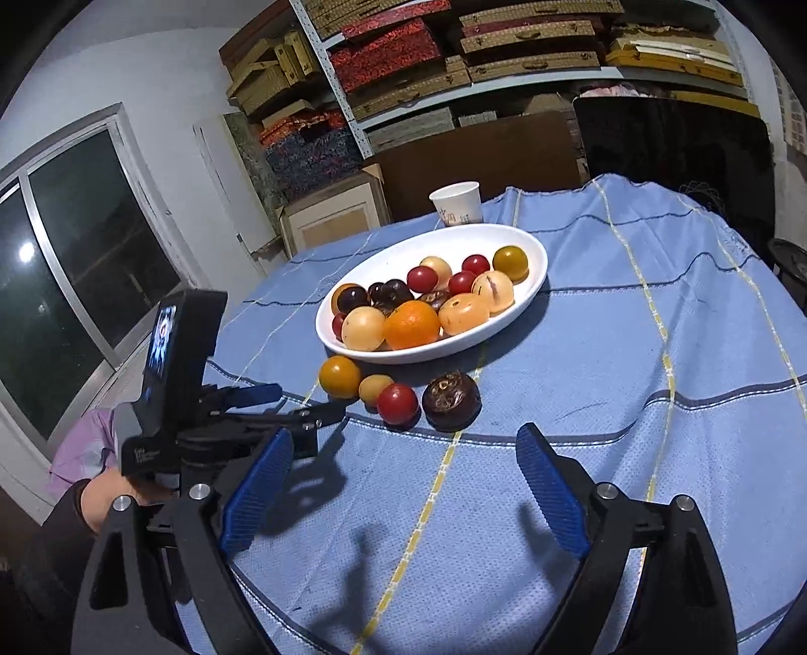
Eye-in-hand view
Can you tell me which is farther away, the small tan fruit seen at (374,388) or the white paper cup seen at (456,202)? The white paper cup
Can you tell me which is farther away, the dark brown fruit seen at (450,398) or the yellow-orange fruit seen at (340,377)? The yellow-orange fruit
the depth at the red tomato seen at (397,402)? 8.3 in
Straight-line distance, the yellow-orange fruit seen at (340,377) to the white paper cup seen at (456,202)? 10.9 in
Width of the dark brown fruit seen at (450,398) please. 1.5 in
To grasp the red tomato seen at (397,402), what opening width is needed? 1.1 in
